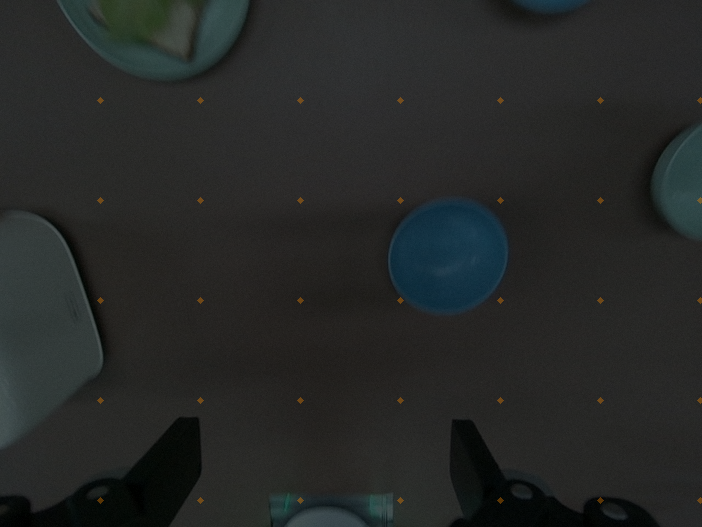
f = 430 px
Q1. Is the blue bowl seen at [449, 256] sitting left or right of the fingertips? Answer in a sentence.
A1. For alignment with the blue bowl seen at [449, 256], the direction of travel is right.

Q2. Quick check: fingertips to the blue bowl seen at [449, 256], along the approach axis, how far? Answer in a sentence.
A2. Counting only the direction the gripper points, the blue bowl seen at [449, 256] is ahead of the jaw tips by 36.2 centimetres.

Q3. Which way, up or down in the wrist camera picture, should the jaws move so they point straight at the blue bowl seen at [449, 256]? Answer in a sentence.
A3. In the wrist camera image, pointing straight at the blue bowl seen at [449, 256] requires the gripper to move up.

